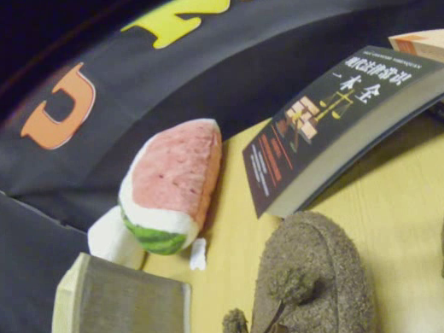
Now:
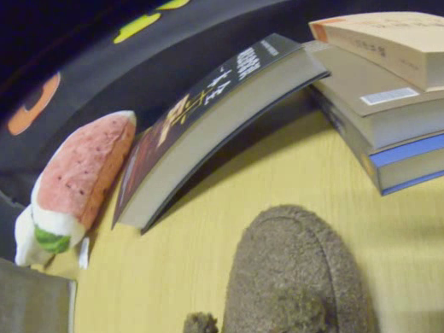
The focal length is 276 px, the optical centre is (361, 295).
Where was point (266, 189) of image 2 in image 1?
[421, 178]
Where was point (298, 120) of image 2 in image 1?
[416, 124]
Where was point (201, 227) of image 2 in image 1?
[363, 211]
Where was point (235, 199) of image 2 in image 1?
[392, 187]
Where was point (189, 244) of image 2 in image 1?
[356, 226]
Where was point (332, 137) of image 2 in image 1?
out of view
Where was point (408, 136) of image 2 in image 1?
out of view
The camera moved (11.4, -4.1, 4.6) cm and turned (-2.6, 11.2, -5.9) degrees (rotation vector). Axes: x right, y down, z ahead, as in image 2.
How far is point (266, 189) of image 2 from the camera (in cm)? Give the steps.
In image 1: (421, 178)
Lens distortion: too large to triangulate
Estimated depth ≈ 22.5 cm
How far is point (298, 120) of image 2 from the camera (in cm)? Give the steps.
In image 1: (416, 124)
Lens distortion: too large to triangulate
Estimated depth ≈ 24.5 cm
